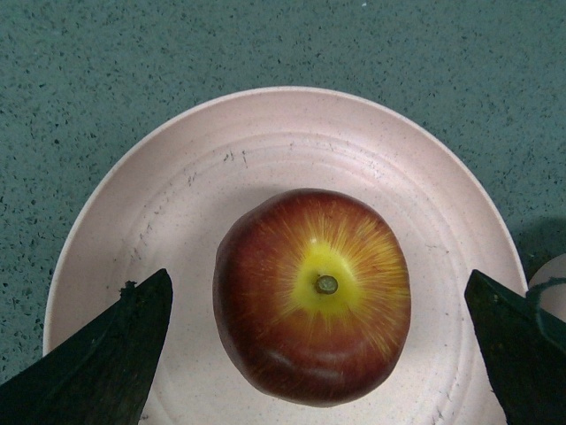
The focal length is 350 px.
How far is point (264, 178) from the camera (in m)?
0.19
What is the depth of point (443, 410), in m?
0.18
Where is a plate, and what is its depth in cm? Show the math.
Position in the image: (165, 204)
Opposite edges: (61, 255), (517, 255)
Apparent size = 517 - 61 = 456 px
Actual size ≈ 21.6 cm
Depth = focal length * actual size / apparent size = 350 * 21.6 / 456 = 16.6 cm
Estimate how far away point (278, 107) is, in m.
0.18
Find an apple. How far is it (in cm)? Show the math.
Position in the image: (311, 294)
Opposite edges: (311, 189), (311, 405)
Apparent size = 405 - 189 = 216 px
Actual size ≈ 7.2 cm
Depth = focal length * actual size / apparent size = 350 * 7.2 / 216 = 11.7 cm
